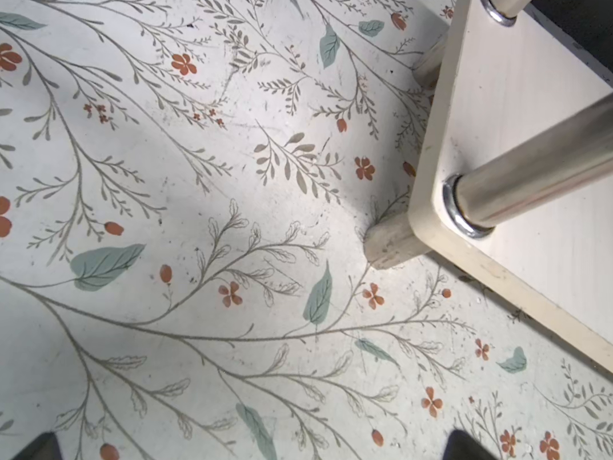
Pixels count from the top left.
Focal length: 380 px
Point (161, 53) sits twenty-one centimetres from the camera.
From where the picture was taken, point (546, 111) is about twenty-six centimetres away.
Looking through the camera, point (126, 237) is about seventeen centimetres away.
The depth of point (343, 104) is twenty-seven centimetres.
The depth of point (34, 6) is eighteen centimetres.
